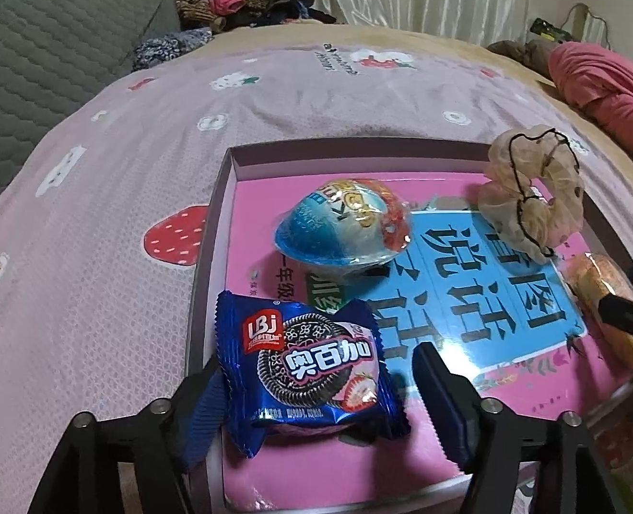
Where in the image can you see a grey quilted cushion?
(23,74)

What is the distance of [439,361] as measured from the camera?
0.093 metres

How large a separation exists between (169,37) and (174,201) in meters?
1.012

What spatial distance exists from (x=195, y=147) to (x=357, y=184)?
18.6 cm

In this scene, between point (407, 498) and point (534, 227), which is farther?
point (534, 227)

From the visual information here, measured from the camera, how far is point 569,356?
0.124 metres

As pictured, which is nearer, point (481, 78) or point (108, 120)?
point (108, 120)

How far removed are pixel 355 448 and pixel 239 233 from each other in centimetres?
14.0

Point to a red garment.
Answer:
(622, 106)

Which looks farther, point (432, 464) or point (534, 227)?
point (534, 227)

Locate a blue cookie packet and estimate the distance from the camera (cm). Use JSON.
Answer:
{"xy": [308, 366], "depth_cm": 10.0}

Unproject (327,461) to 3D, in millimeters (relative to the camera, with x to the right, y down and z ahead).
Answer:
(4, 87, 104)

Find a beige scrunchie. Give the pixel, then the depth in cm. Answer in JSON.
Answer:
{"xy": [533, 194], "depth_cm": 16.7}

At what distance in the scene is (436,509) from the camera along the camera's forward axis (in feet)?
0.259

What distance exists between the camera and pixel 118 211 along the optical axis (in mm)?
200

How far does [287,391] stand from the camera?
0.308 feet

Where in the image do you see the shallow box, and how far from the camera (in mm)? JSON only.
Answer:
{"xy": [334, 151], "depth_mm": 215}

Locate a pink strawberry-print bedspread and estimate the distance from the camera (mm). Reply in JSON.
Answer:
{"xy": [117, 189], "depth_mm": 218}

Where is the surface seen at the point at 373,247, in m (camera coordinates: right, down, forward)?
(0.027, -0.005, 0.137)

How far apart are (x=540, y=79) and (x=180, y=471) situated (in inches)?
50.07

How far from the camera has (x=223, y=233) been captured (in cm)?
17.4

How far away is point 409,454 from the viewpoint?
10.4 cm

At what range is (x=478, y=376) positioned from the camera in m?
0.125
